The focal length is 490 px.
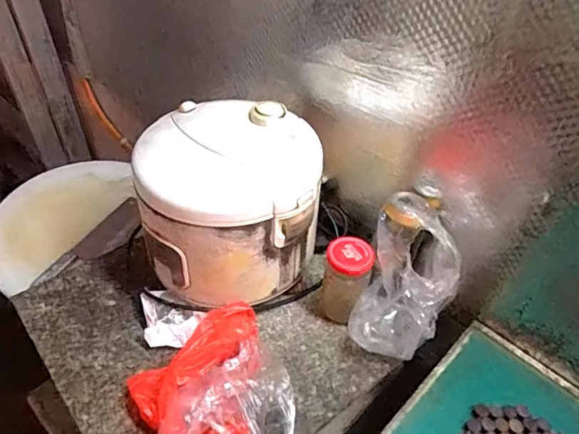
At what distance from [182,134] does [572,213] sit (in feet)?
1.616

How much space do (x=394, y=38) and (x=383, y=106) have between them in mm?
92

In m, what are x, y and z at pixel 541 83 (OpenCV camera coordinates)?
(0.279, -0.147, 0.544)

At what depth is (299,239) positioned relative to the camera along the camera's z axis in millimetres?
691

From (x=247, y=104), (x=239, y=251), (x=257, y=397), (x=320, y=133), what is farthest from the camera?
(x=320, y=133)

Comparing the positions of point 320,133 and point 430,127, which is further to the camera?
point 320,133

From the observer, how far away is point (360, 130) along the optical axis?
0.747m

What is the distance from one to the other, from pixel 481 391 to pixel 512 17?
18.22 inches

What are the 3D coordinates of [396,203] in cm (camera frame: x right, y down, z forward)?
(14.9, -1.8, 68.2)

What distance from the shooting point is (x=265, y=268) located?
67.4 centimetres

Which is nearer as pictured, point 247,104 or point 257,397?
point 257,397

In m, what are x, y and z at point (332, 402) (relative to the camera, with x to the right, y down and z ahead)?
(0.057, 0.244, 0.645)

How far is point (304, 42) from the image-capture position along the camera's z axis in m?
0.749

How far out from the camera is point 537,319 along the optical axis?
0.693 metres

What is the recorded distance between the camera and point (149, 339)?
67.8cm

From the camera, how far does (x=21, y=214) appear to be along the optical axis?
38.16 inches

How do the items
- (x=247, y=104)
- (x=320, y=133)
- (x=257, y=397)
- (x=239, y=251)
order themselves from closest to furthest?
(x=257, y=397) → (x=239, y=251) → (x=247, y=104) → (x=320, y=133)

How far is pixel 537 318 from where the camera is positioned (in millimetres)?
693

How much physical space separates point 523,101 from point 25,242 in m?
0.882

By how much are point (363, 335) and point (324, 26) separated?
444mm

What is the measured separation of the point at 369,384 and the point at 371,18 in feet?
1.615

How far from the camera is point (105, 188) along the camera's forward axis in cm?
101.1

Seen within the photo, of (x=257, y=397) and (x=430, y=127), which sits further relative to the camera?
(x=430, y=127)
